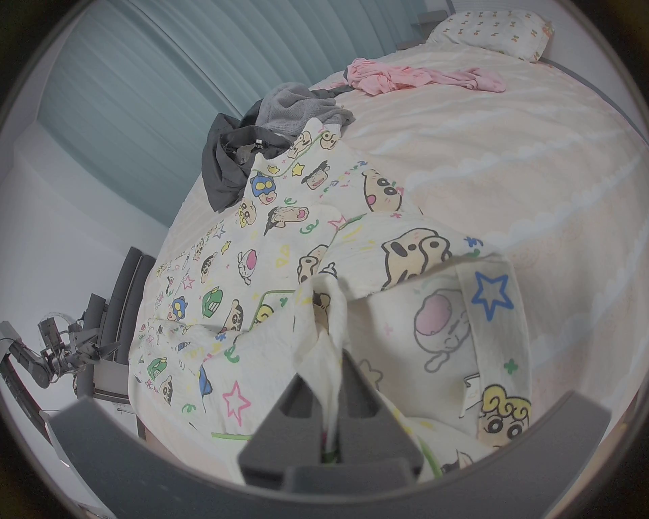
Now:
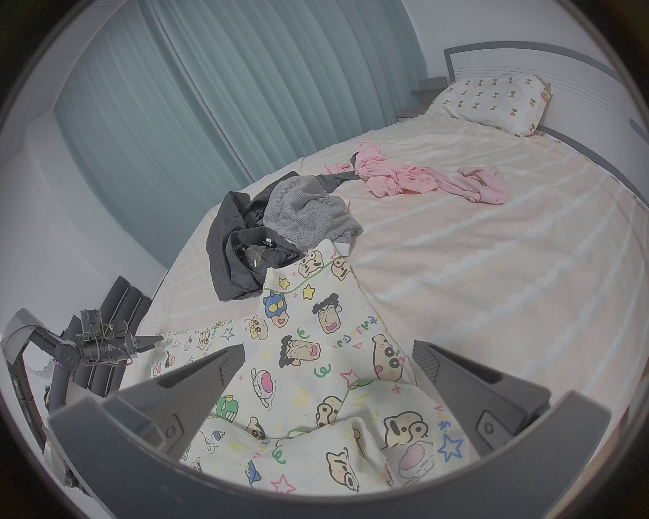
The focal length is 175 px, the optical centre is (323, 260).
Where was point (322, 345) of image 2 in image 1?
[311, 208]
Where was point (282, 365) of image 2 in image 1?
[266, 232]
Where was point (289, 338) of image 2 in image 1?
[276, 208]
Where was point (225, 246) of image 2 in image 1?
[215, 150]
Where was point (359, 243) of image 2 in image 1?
[351, 127]
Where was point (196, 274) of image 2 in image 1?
[196, 208]
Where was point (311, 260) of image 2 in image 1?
[300, 142]
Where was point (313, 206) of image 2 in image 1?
[301, 101]
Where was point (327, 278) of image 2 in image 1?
[316, 152]
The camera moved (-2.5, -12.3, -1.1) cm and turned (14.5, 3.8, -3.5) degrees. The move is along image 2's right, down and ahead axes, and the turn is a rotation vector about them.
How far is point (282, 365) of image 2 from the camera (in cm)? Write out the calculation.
Match in image 1: (266, 232)
Lens distortion: too large to triangulate
Depth by eye ~ 20.8 cm
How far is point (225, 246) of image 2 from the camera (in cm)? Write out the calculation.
Match in image 1: (215, 150)
Lens distortion: too large to triangulate
Depth by eye ~ 31.0 cm
